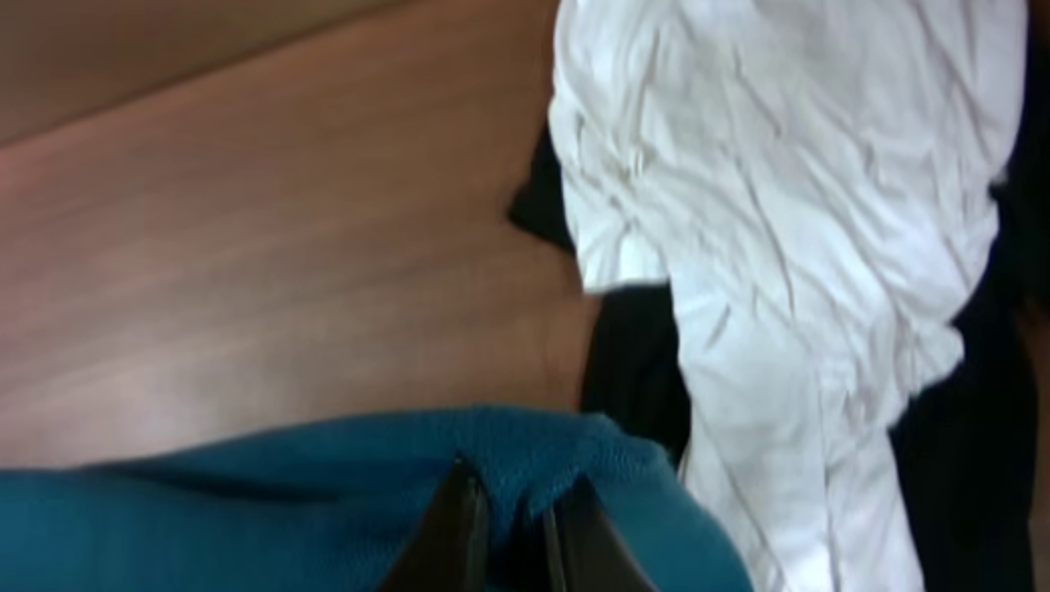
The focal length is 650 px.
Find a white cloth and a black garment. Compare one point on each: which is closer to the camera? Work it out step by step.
White cloth: pixel (793, 35), depth ≈ 46.4 cm
Black garment: pixel (962, 435), depth ≈ 38.3 cm
Comparison: 38.3 < 46.4
Closer to the camera: black garment
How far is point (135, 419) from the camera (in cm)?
50.5
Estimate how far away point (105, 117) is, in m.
0.588
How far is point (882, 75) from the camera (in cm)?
43.8
